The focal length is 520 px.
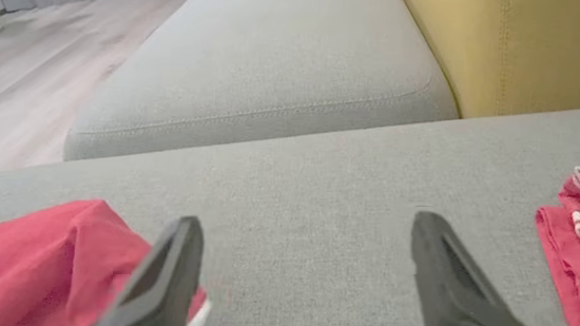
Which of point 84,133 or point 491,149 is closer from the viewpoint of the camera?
point 491,149

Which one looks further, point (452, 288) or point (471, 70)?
point (471, 70)

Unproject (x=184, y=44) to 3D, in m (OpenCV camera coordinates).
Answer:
(-0.184, -0.205, 0.917)

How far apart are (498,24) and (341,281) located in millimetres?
411

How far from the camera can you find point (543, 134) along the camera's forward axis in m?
0.44

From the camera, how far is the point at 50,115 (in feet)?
6.03

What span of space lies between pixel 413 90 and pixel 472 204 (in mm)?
362

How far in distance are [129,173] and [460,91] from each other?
450mm

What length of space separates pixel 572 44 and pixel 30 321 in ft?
1.86

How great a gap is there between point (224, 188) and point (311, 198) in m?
0.08

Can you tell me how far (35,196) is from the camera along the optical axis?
1.580ft

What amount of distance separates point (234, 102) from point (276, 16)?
0.34 metres

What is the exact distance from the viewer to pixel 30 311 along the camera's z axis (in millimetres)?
239

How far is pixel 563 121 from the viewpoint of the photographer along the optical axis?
462mm

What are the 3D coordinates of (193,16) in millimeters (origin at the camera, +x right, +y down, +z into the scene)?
(-207, -313, 1133)

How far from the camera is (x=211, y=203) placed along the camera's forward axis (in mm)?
410

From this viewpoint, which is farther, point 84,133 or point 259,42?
point 259,42

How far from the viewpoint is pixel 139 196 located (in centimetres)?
44.3

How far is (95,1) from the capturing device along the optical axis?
387.8 cm

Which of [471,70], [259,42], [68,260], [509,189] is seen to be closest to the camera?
[68,260]

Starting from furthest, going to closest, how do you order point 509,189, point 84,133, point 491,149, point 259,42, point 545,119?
point 259,42
point 84,133
point 545,119
point 491,149
point 509,189

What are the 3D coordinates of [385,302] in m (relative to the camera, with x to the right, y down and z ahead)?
(0.054, 0.079, 0.288)

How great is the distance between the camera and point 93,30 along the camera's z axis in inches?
117.96
